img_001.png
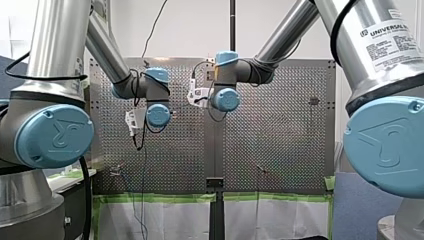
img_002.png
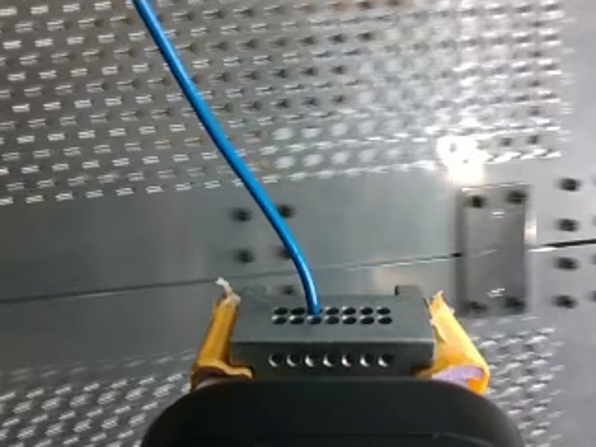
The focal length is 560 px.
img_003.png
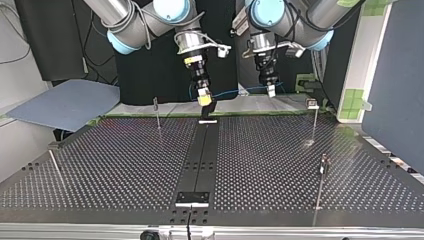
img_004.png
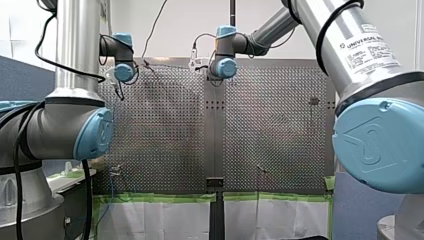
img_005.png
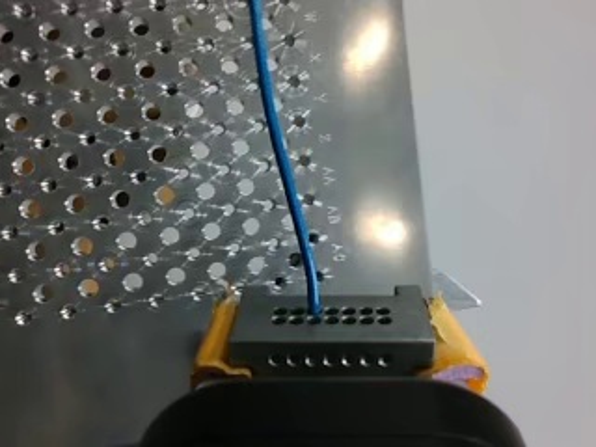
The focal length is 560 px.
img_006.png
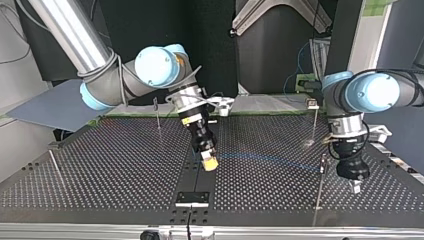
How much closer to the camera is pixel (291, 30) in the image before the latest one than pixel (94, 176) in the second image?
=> 10.8 centimeters
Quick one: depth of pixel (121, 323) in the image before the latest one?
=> 27.5 centimeters
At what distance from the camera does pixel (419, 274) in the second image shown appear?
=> 41.6 centimeters
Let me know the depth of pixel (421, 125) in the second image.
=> 39.7 centimeters
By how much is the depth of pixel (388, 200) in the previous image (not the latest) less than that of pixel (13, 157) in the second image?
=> 9.5 centimeters
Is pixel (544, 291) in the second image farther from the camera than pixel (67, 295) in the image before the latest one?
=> yes
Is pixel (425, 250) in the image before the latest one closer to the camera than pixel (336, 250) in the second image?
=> yes
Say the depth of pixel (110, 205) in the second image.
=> 39.6 centimeters
